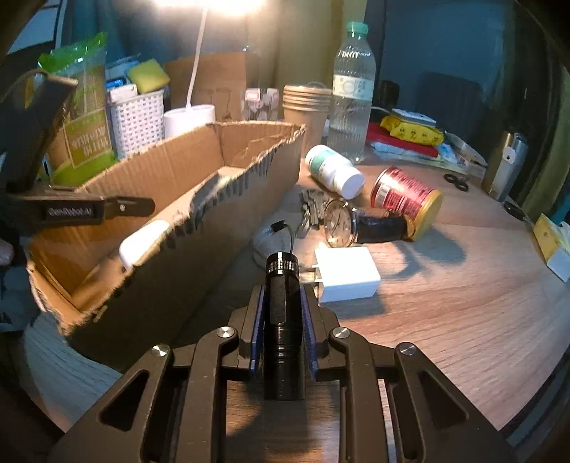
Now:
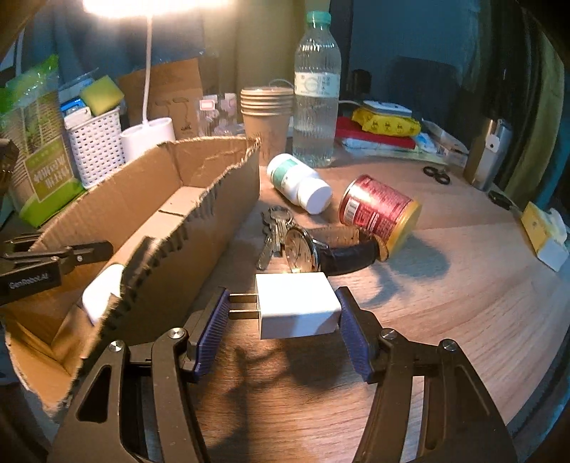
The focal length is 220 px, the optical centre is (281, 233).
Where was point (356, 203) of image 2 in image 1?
[387, 188]
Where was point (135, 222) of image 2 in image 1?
[179, 190]
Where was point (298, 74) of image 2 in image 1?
[337, 76]
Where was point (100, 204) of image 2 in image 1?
[149, 166]
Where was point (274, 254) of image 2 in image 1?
[312, 226]
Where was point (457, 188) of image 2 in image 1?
[475, 195]
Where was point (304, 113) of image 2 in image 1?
[339, 113]
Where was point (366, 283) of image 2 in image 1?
[393, 259]
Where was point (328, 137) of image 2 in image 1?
[360, 137]
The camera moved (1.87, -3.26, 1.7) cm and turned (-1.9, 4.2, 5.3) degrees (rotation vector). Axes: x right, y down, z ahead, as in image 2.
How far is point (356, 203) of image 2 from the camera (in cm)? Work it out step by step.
In image 1: (387, 188)
Lens distortion: too large to triangulate
Depth ~ 17.8 cm
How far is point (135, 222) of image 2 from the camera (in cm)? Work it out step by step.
In image 1: (179, 190)
Lens distortion: too large to triangulate
Depth ~ 19.7 cm
